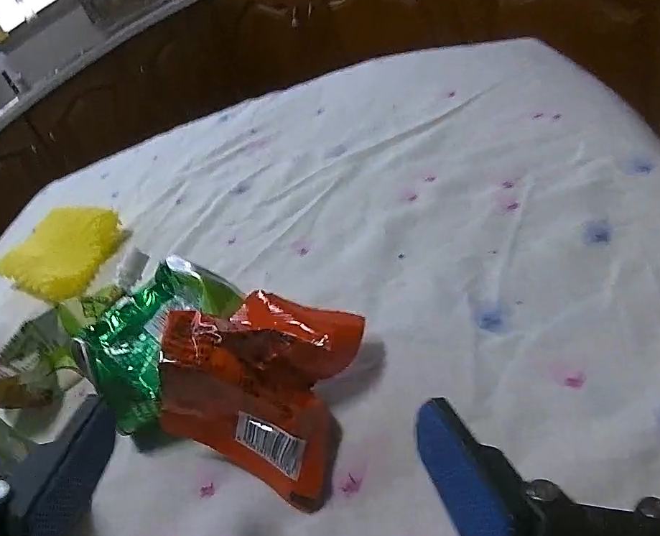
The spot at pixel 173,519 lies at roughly 15 centimeters from the camera.
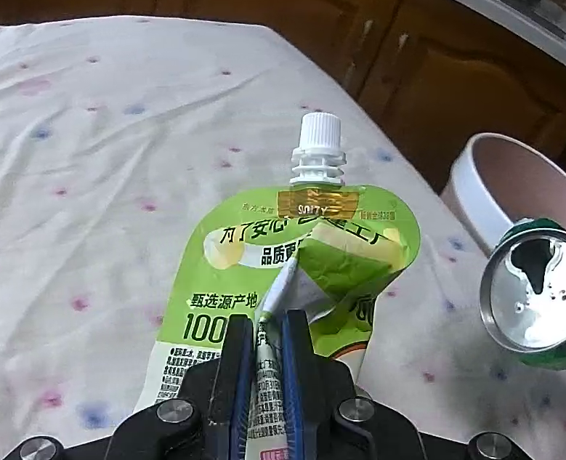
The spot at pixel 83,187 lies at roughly 26 centimeters from the camera.
